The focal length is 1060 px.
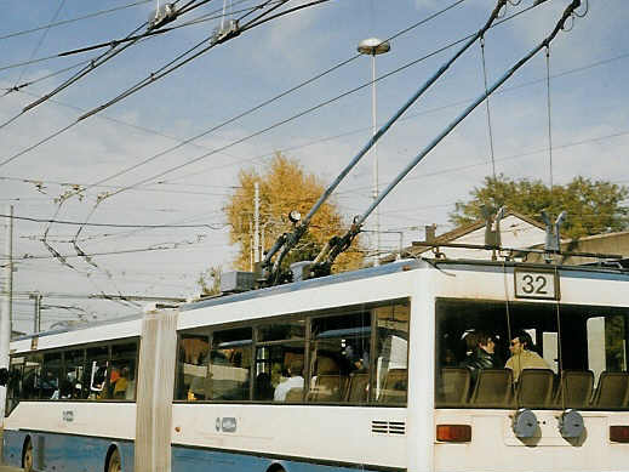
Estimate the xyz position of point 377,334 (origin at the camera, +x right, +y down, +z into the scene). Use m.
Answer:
(0.63, 0.98, 10.59)

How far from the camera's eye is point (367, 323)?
10774 millimetres

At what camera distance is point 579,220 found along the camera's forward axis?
202ft

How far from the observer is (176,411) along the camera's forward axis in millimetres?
15171

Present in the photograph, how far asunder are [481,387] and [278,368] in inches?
124

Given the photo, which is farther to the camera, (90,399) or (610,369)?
(90,399)

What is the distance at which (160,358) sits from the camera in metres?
16.0

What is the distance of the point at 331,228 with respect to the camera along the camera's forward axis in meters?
53.6

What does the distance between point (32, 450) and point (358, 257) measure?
34.1 meters

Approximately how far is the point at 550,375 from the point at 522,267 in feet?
3.57

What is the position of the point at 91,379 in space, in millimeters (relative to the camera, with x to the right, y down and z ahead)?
(-3933, 2523, 18725)

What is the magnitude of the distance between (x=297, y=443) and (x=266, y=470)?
2.81ft

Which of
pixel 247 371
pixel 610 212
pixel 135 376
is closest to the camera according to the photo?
pixel 247 371

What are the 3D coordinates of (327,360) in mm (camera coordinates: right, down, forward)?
(144, 1351, 11480)

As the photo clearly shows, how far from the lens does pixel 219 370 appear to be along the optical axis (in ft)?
46.1

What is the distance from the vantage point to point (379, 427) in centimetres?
1029

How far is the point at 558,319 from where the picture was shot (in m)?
10.6

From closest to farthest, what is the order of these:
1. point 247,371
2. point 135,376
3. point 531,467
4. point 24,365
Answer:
point 531,467
point 247,371
point 135,376
point 24,365

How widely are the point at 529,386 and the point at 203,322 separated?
5753mm

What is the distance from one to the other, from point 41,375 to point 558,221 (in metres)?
13.1

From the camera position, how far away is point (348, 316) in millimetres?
11151

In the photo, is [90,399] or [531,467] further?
[90,399]

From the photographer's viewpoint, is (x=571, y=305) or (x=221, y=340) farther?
(x=221, y=340)
